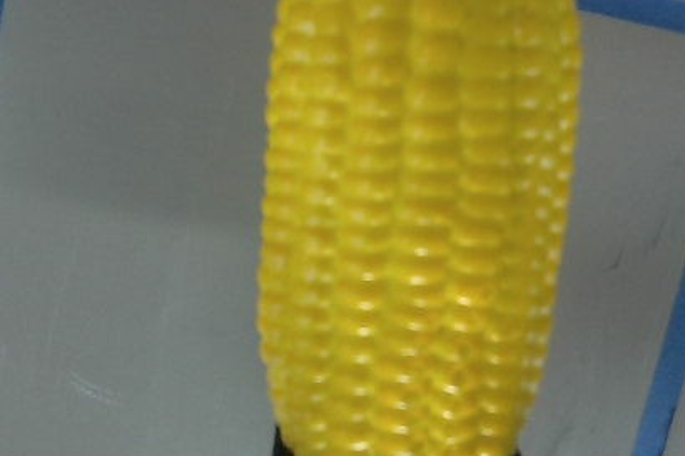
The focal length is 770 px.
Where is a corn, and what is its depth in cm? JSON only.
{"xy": [426, 69], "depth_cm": 10.9}
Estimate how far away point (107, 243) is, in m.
0.250
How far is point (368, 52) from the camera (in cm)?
11.0
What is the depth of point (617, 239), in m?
0.244
